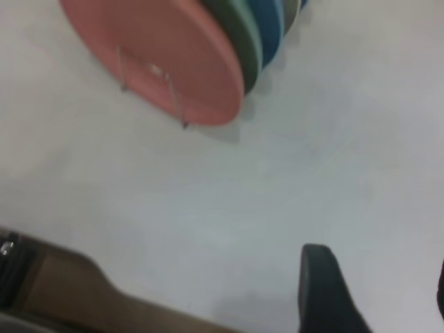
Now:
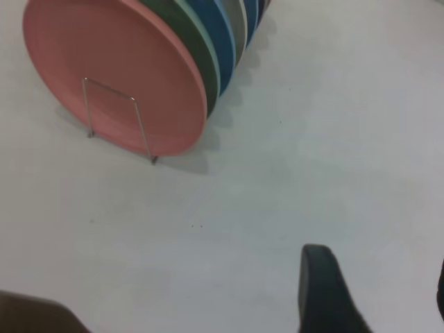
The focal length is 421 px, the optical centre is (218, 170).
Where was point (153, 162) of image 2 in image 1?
[185, 126]
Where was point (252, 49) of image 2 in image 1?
out of view
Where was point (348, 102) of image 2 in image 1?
[403, 76]
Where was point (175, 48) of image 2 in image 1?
[215, 43]
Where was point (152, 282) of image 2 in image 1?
[173, 251]
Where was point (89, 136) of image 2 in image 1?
[122, 89]
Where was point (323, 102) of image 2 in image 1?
[376, 73]
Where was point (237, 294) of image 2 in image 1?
[251, 273]
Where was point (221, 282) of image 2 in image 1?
[237, 259]
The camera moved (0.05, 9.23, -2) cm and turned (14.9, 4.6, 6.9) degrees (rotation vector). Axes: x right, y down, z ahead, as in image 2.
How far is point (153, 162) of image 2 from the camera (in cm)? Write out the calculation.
Same point in image 1: (185, 126)
Lens distortion: small
Corrected for the turn = (185, 126) rotated by (-14.9, -4.6, -6.9) degrees = (152, 243)
Parallax in y = 243 - 162 = 81 px
Pixels from centre = 243 - 170 = 73 px
Depth = (focal length × move down - pixels from centre × move ahead) / parallax = (421 × 9.23 - 73 × (-2)) / 81 = (3885.83 - (-146)) / 81 = 4031.83 / 81 = 49.8 cm
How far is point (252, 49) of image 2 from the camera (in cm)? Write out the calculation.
Same point in image 1: out of view, so can't triangulate
Estimated depth ≈ 60.8 cm
